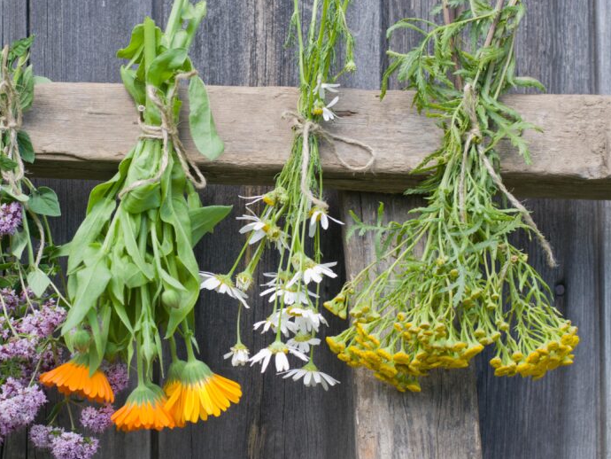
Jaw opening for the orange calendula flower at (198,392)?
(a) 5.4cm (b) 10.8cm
a
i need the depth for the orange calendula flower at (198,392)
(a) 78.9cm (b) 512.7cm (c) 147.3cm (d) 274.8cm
a
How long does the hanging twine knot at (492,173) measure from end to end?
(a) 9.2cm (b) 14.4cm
b
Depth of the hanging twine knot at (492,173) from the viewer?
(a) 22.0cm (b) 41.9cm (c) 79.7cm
c
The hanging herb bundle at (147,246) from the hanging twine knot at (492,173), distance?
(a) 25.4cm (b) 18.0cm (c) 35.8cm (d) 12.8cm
a
